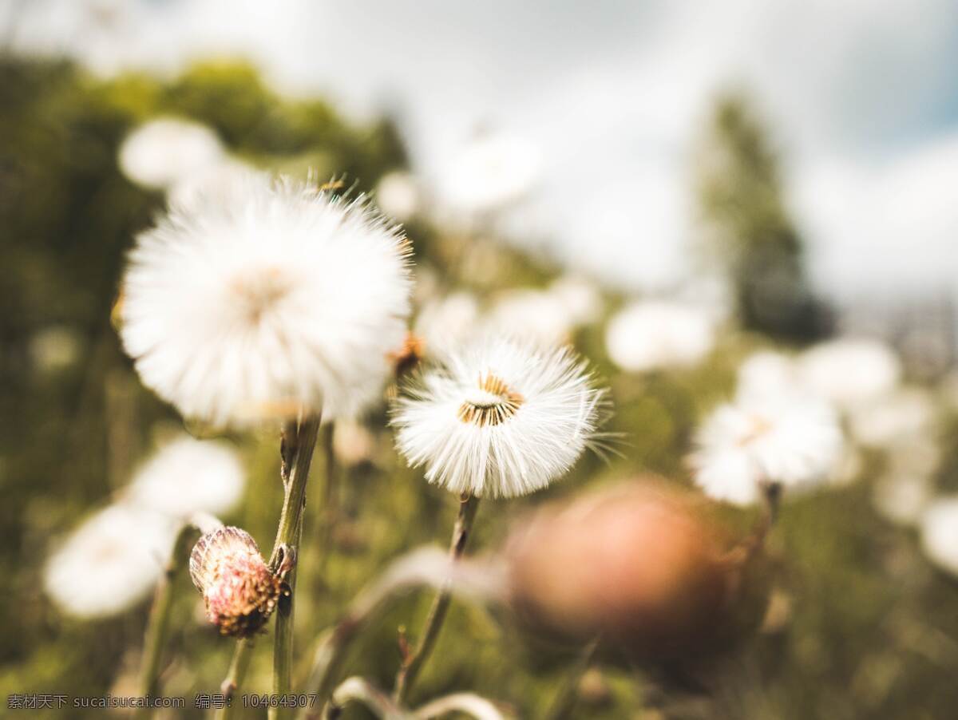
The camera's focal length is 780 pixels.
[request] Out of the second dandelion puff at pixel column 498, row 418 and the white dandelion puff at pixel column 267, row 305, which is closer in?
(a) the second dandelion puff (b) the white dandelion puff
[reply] b
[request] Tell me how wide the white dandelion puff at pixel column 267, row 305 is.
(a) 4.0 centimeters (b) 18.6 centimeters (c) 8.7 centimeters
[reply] a
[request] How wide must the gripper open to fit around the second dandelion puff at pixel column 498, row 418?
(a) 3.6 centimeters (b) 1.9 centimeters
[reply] a
